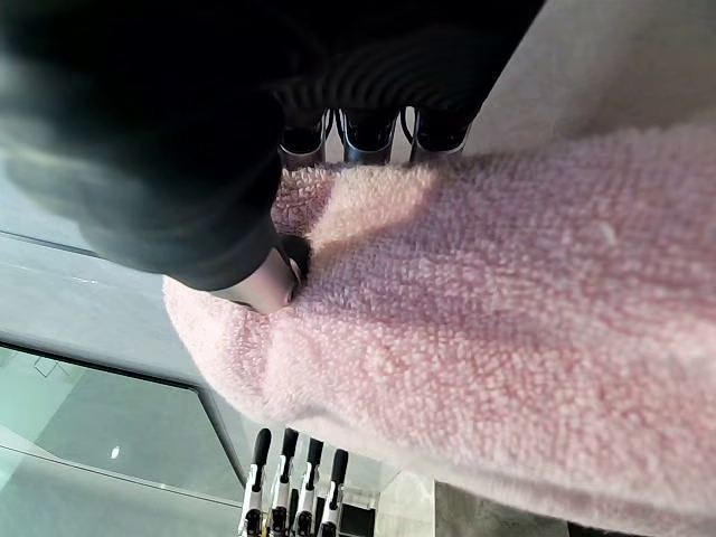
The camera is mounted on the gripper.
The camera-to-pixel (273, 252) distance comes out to nine centimetres.
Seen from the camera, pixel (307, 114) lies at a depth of ten centimetres.
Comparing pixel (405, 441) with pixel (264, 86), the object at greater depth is pixel (405, 441).
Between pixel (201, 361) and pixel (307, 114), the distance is nine centimetres.
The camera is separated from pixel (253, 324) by ten centimetres.
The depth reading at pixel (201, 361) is twelve centimetres.
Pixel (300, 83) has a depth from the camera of seven centimetres.
